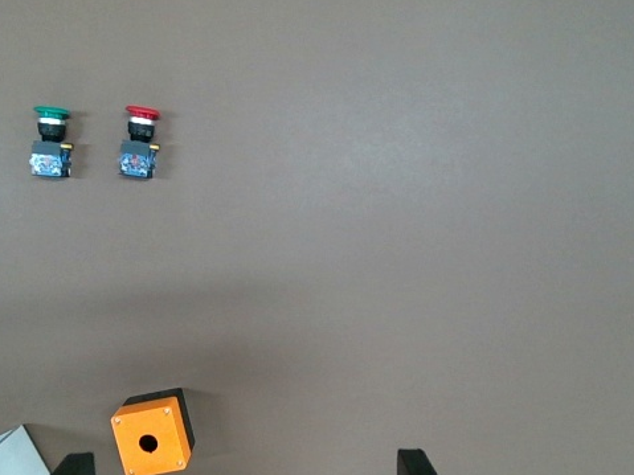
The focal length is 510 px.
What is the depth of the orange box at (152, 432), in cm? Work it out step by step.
Physical size ~ 9.6 cm
Opposite edges: (145, 394), (161, 473)
Apparent size = sqrt((161 - 145)**2 + (473 - 394)**2) = 81 px
Distance = focal length * physical size / apparent size = 510 * 9.6 / 81 = 60.4 cm
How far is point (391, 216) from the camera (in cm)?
61.0
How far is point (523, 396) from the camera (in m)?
0.637
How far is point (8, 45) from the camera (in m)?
0.591
